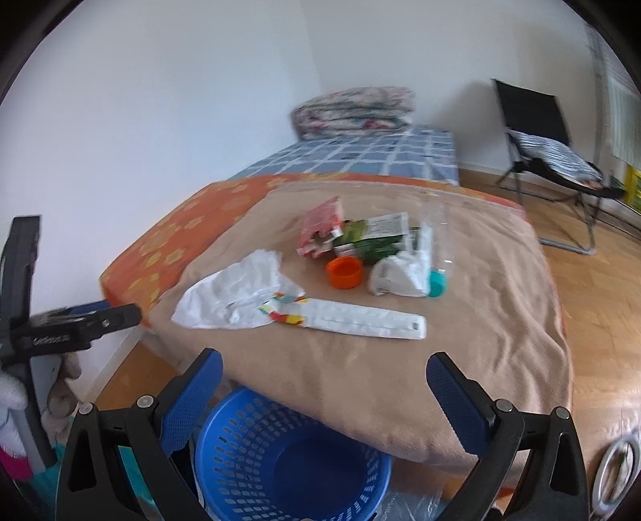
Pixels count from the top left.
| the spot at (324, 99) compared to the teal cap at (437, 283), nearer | teal cap at (437, 283) |
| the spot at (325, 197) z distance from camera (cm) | 56 |
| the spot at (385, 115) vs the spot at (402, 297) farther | spot at (385, 115) |
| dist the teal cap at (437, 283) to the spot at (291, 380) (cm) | 21 |
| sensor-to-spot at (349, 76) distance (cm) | 142 |
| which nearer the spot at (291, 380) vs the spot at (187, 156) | spot at (291, 380) |
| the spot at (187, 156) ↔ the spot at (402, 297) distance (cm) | 103 |
